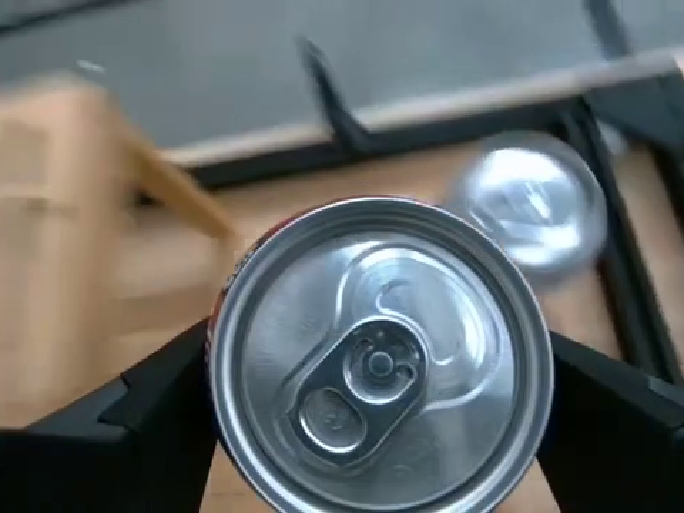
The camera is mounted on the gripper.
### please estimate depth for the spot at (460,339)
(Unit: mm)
~80 mm.

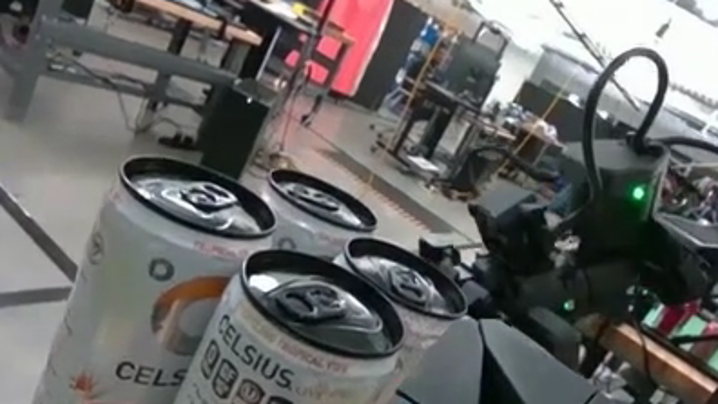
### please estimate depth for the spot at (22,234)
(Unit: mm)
~2247 mm.

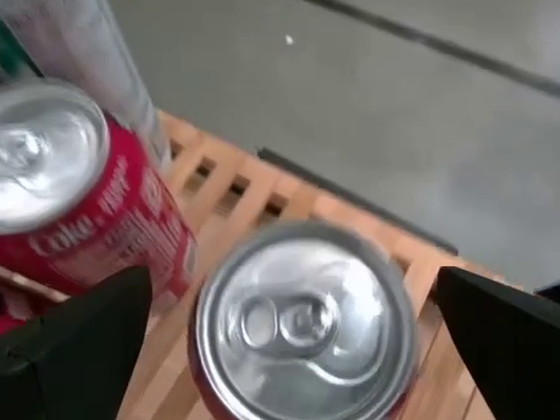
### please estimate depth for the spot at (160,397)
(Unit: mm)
~205 mm.

